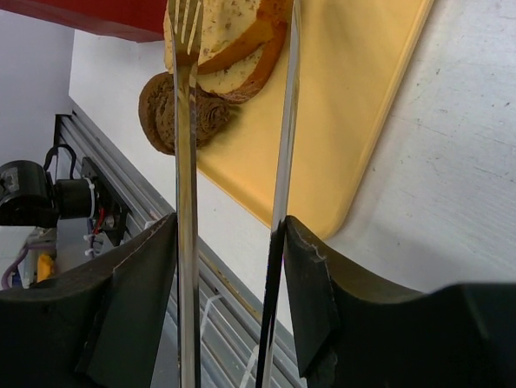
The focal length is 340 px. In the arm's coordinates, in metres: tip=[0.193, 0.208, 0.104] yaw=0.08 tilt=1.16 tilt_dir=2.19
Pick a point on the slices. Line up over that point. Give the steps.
Slices: at (228, 15)
Going straight down, the gripper lands at: (343, 214)
Gap right in the image ≈ -0.050 m
Gap up in the image ≈ 0.124 m
Image right, in the arm's axes = (cos(yaw), sin(yaw)) = (cos(0.08), sin(0.08)) = (0.997, 0.080)
Image up, in the arm's axes = (-sin(yaw), cos(yaw)) = (-0.080, 0.997)
Move = gap right * image right + gap up * image up = -0.050 * (0.997, 0.080) + 0.124 * (-0.080, 0.997) = (-0.060, 0.120) m
Target = tip + move = (0.193, 0.208) + (-0.060, 0.120) = (0.133, 0.328) m
Length of the move = sqrt((-0.060)^2 + 0.120^2) = 0.134 m
Lined up before the move (within 0.02 m)? 0.134 >= 0.02, so no
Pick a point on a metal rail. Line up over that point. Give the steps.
Metal rail: at (221, 325)
Going straight down, the gripper lands at: (343, 214)
Gap right in the image ≈ -0.140 m
Gap up in the image ≈ -0.113 m
Image right, in the arm's axes = (cos(yaw), sin(yaw)) = (cos(0.08), sin(0.08)) = (0.997, 0.080)
Image up, in the arm's axes = (-sin(yaw), cos(yaw)) = (-0.080, 0.997)
Move = gap right * image right + gap up * image up = -0.140 * (0.997, 0.080) + (-0.113) * (-0.080, 0.997) = (-0.131, -0.124) m
Target = tip + move = (0.193, 0.208) + (-0.131, -0.124) = (0.062, 0.084) m
Length of the move = sqrt((-0.131)^2 + (-0.124)^2) = 0.180 m
Lined up before the move (within 0.02 m)? 0.180 >= 0.02, so no
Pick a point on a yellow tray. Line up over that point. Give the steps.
Yellow tray: at (358, 101)
Going straight down, the gripper lands at: (343, 214)
Gap right in the image ≈ 0.009 m
Gap up in the image ≈ 0.066 m
Image right, in the arm's axes = (cos(yaw), sin(yaw)) = (cos(0.08), sin(0.08)) = (0.997, 0.080)
Image up, in the arm's axes = (-sin(yaw), cos(yaw)) = (-0.080, 0.997)
Move = gap right * image right + gap up * image up = 0.009 * (0.997, 0.080) + 0.066 * (-0.080, 0.997) = (0.004, 0.067) m
Target = tip + move = (0.193, 0.208) + (0.004, 0.067) = (0.197, 0.275) m
Length of the move = sqrt(0.004^2 + 0.067^2) = 0.067 m
Lined up before the move (within 0.02 m)? 0.067 >= 0.02, so no
